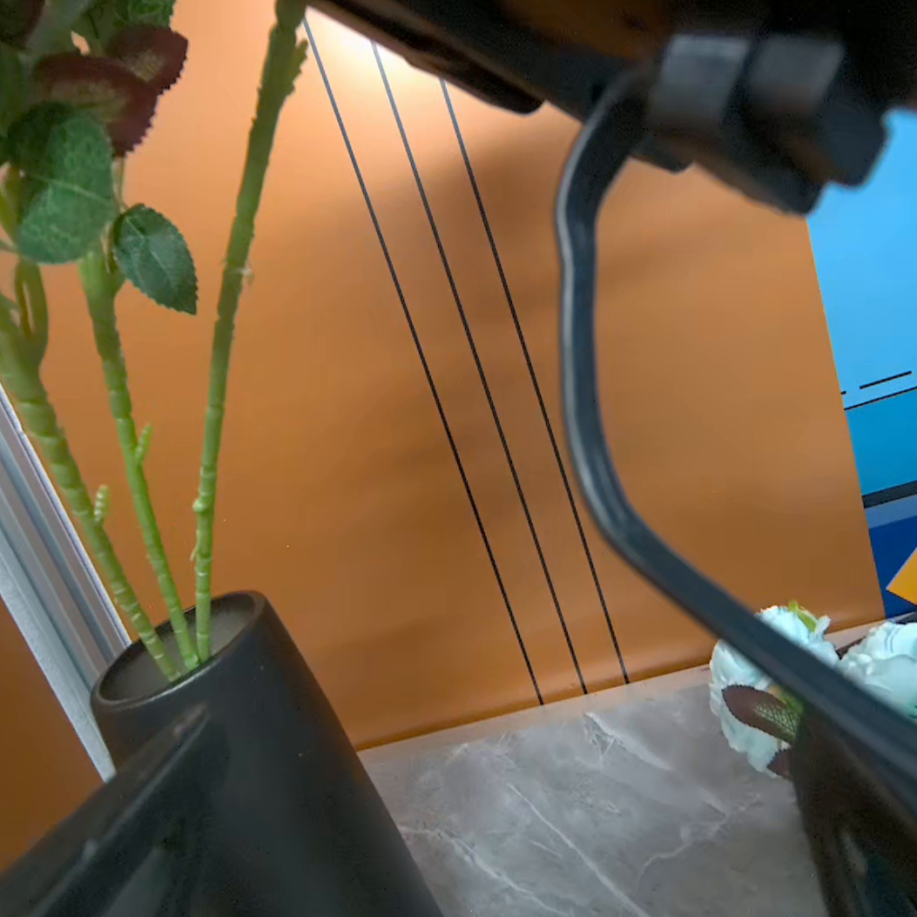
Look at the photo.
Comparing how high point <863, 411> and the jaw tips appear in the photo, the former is higher.
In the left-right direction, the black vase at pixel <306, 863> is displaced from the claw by 77 mm to the left.
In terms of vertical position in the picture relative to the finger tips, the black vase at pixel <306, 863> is further down.
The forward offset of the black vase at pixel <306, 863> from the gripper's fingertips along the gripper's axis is 60 mm.
